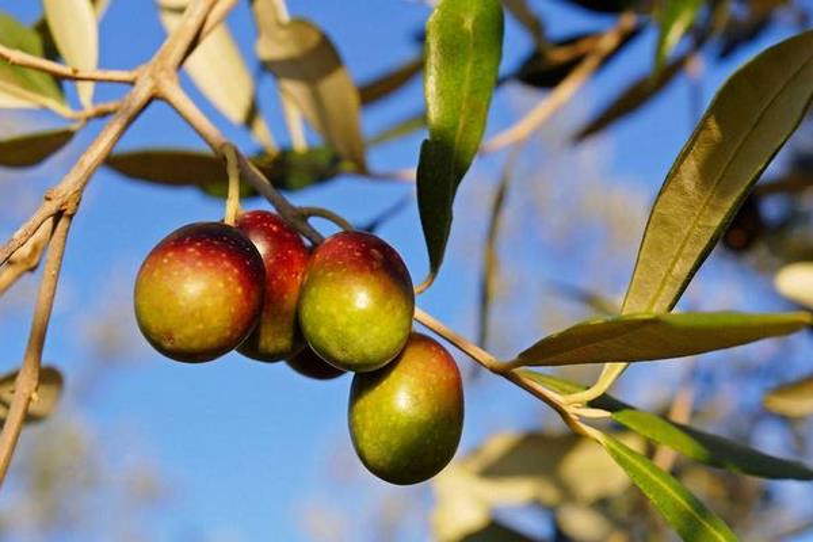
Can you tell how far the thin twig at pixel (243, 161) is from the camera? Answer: The scene depth at the thin twig at pixel (243, 161) is 27.6 cm.
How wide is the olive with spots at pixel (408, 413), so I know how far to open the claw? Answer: From the image, the width of the olive with spots at pixel (408, 413) is estimated at 1.8 cm.
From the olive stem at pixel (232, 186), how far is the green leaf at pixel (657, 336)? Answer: A string stretched from the olive stem at pixel (232, 186) to the green leaf at pixel (657, 336) would measure 7.2 cm.
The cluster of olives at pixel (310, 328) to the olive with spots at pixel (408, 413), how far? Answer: The direct distance between the cluster of olives at pixel (310, 328) and the olive with spots at pixel (408, 413) works out to 2.0 cm.
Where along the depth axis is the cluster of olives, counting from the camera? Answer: From where the picture was taken, the cluster of olives is about 26.3 cm away.
